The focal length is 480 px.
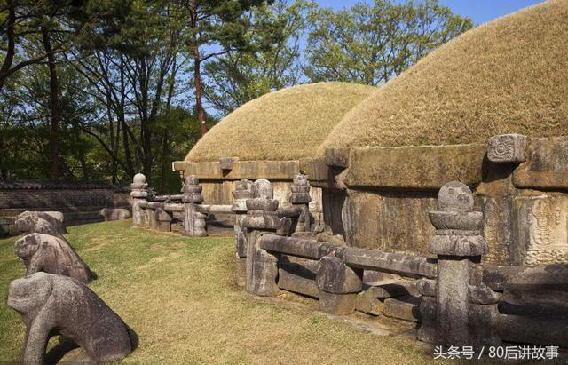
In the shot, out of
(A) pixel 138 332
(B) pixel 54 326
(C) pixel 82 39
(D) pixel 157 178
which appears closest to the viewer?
(B) pixel 54 326

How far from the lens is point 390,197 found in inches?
257

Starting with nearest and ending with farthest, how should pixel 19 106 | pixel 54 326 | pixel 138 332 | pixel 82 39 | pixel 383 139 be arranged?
1. pixel 54 326
2. pixel 138 332
3. pixel 383 139
4. pixel 82 39
5. pixel 19 106

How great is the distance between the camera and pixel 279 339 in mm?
4859

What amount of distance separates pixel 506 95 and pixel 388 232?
2.31 m

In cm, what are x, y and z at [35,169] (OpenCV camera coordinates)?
(-1364, -73, 2650)

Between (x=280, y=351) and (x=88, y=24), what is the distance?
15.7 meters

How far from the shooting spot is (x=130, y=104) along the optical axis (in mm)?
29562

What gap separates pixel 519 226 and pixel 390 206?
5.52 ft

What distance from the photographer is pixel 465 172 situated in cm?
567

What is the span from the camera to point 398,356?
415cm

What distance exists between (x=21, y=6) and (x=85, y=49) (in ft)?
9.56

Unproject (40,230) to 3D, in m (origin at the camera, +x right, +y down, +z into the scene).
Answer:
(-4.21, 0.83, 8.32)

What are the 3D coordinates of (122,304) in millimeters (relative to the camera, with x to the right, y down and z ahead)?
(-2197, 1659, 6574)

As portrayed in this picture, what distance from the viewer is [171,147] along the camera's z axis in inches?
1238

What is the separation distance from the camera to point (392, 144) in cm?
666

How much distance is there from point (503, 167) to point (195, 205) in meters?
8.23

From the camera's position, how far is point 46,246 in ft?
22.4

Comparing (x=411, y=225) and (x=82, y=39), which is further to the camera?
(x=82, y=39)

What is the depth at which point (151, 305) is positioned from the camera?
6.40 m

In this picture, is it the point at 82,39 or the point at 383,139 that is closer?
the point at 383,139

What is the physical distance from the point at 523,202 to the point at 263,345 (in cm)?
320

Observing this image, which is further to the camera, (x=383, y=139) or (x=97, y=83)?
(x=97, y=83)
